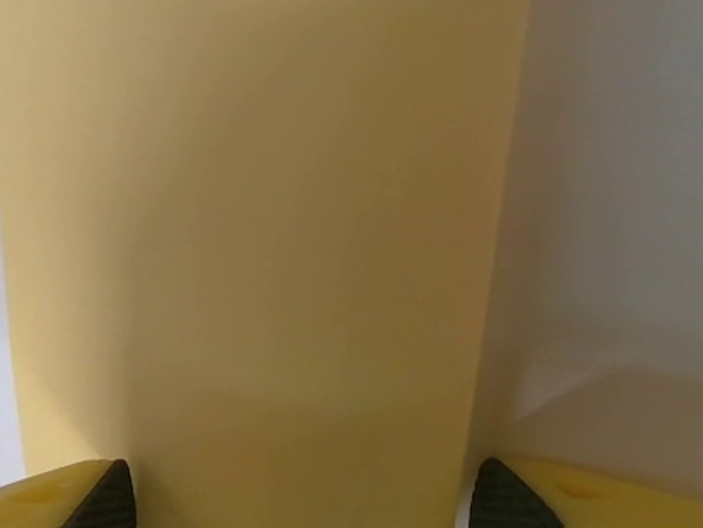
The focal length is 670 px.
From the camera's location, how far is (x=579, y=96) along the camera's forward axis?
7.6 centimetres

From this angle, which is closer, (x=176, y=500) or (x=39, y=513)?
(x=39, y=513)

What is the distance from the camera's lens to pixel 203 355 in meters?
0.097

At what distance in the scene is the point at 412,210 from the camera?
8.3 cm

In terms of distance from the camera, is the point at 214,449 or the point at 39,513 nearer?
the point at 39,513

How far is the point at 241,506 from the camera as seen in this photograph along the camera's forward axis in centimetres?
10.2

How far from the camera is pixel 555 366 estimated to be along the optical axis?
0.086 m

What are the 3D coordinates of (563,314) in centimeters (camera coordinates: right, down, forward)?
(2.6, 0.6, 8.4)

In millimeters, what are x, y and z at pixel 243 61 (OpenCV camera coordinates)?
(-14, -26, 84)

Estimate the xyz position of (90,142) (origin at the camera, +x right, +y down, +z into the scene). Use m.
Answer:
(-0.039, -0.018, 0.096)

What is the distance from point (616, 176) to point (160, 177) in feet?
0.193

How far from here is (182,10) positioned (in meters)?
0.084

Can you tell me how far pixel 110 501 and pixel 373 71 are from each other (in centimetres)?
6.4

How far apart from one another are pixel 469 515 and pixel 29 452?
82 millimetres

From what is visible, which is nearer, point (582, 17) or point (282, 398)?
point (582, 17)

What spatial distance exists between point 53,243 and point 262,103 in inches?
1.80

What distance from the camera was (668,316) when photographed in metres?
0.080

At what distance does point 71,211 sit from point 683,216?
84 millimetres

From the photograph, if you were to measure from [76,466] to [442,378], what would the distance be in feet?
0.161

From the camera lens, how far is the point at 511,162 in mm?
80

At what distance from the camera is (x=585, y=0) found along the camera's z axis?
0.239 feet
